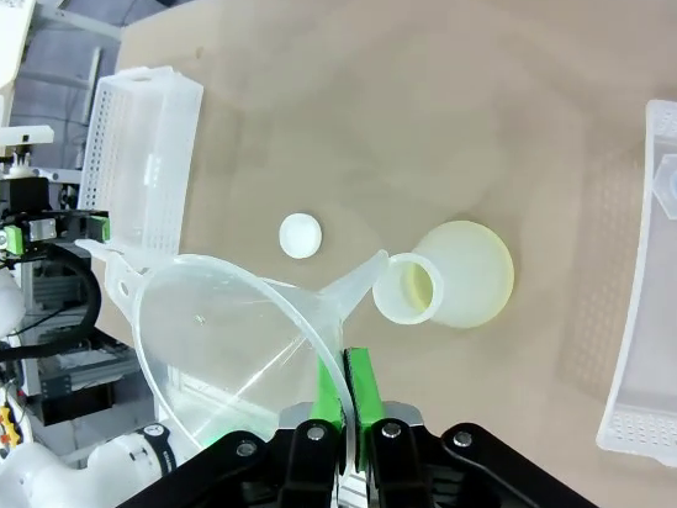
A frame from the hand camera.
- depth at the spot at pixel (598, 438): 12.0 inches
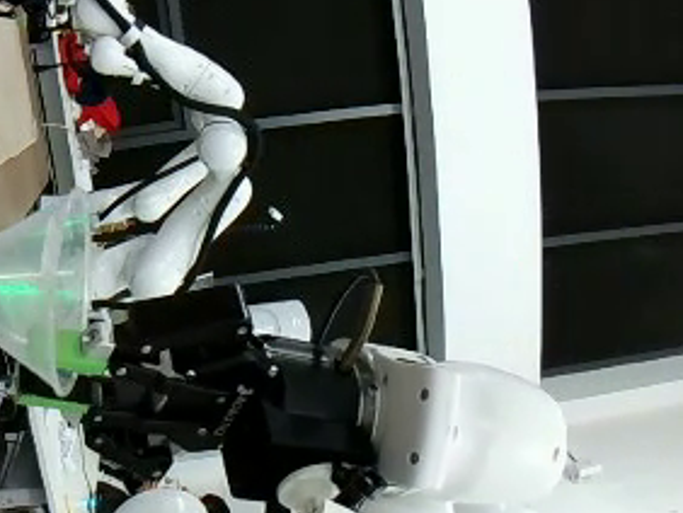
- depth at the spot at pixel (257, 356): 17.2 inches
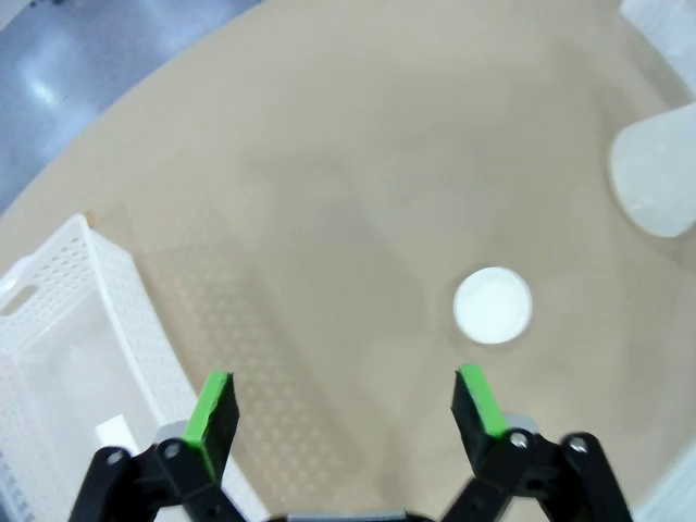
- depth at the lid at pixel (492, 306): 10.4 inches
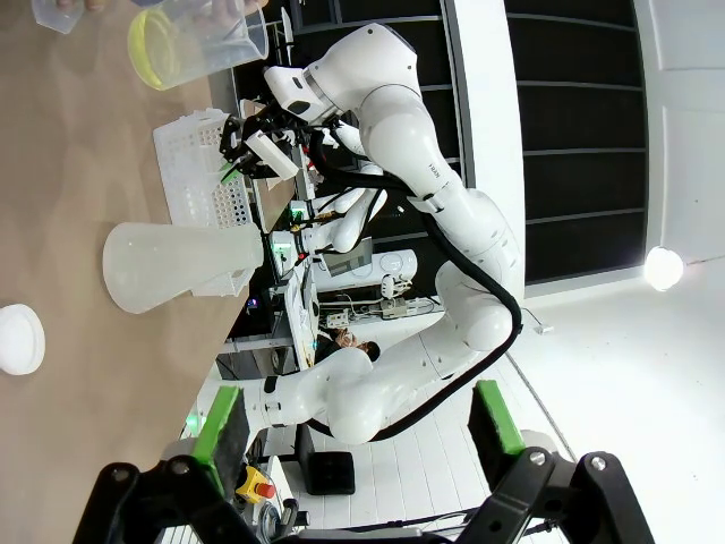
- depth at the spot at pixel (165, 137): 20.4 inches
